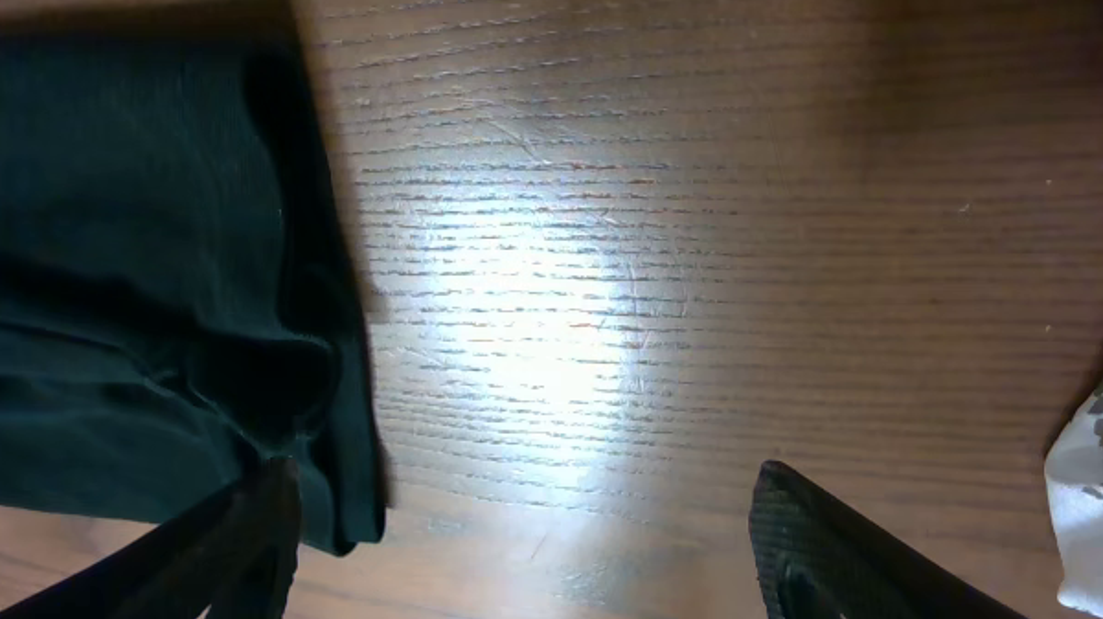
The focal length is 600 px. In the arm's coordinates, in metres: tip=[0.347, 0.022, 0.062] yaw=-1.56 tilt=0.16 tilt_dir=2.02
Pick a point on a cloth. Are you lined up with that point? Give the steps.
Cloth: pixel (1085, 454)
Going straight down, the gripper lands at: (566, 285)
Error right in the picture ≈ 0.133 m
Error up in the picture ≈ -0.031 m
Picture right, in the arm's axes = (cos(yaw), sin(yaw)) = (cos(-1.56), sin(-1.56)) = (0.011, -1.000)
Picture up, in the arm's axes = (-sin(yaw), cos(yaw)) = (1.000, 0.011)
Move = error right * picture right + error up * picture up = 0.133 * (0.011, -1.000) + (-0.031) * (1.000, 0.011) = (-0.030, -0.133) m
New position = tip + move = (0.347, 0.022) + (-0.030, -0.133) = (0.317, -0.111) m
Distance to move = sqrt((-0.030)^2 + (-0.133)^2) = 0.136 m
Lined up (within 0.02 m)? 0.136 >= 0.02, so no
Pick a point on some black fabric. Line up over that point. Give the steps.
Black fabric: pixel (157, 342)
Going straight down, the gripper lands at: (566, 285)
Error right in the picture ≈ -0.112 m
Error up in the picture ≈ -0.017 m
Picture right, in the arm's axes = (cos(yaw), sin(yaw)) = (cos(-1.56), sin(-1.56)) = (0.011, -1.000)
Picture up, in the arm's axes = (-sin(yaw), cos(yaw)) = (1.000, 0.011)
Move = error right * picture right + error up * picture up = -0.112 * (0.011, -1.000) + (-0.017) * (1.000, 0.011) = (-0.018, 0.112) m
New position = tip + move = (0.347, 0.022) + (-0.018, 0.112) = (0.329, 0.134) m
Distance to move = sqrt((-0.018)^2 + 0.112^2) = 0.113 m
Lined up before moving (within 0.02 m)? 0.113 >= 0.02, so no
